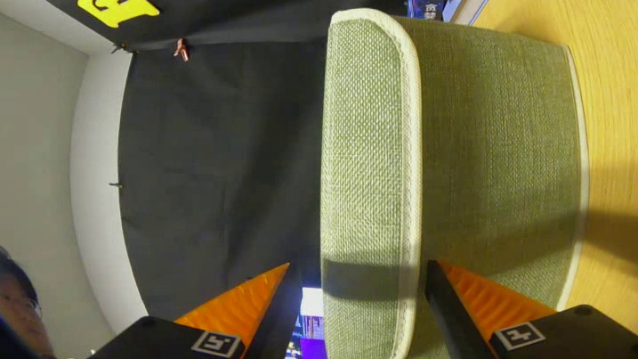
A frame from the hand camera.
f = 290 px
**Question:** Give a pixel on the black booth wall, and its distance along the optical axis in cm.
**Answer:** [222, 175], 118.5 cm

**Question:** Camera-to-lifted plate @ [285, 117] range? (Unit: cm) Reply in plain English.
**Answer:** I can't see the lifted plate here.

